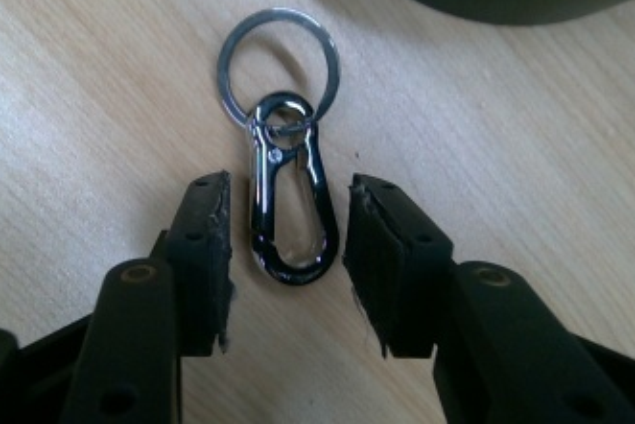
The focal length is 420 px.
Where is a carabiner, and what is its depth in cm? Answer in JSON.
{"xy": [269, 156], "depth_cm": 9.2}
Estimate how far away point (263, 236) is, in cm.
9.4
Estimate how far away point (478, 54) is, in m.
0.114
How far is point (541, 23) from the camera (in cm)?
11.3
